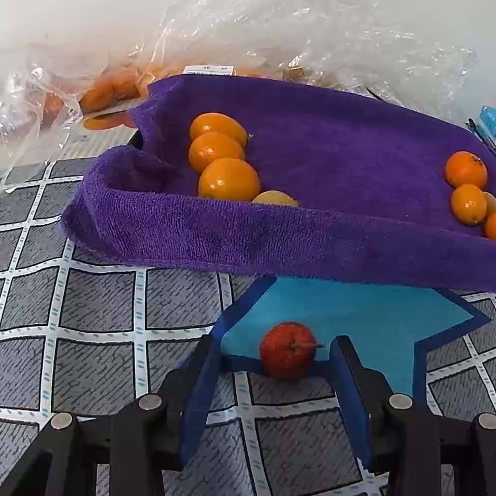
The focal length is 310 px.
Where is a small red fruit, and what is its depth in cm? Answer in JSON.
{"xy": [287, 350], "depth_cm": 11.2}
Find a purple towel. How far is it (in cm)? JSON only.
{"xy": [362, 164], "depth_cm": 23.5}
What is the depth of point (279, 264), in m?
0.146
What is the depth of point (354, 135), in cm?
27.2
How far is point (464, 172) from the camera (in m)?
0.224
